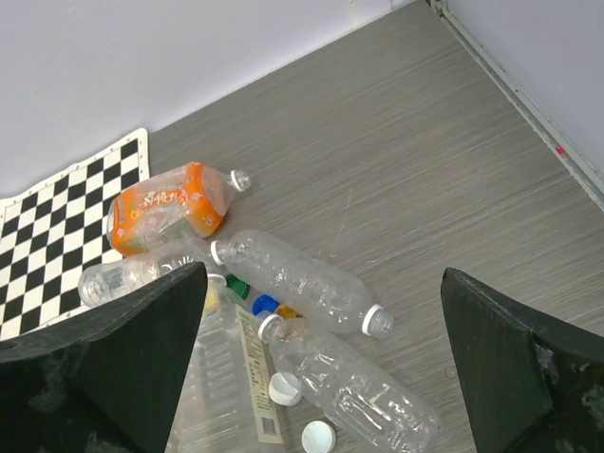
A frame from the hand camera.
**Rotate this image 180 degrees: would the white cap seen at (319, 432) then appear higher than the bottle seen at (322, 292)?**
yes

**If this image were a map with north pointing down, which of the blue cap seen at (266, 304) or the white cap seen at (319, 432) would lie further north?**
the white cap

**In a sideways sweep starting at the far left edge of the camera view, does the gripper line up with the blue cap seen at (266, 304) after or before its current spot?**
before

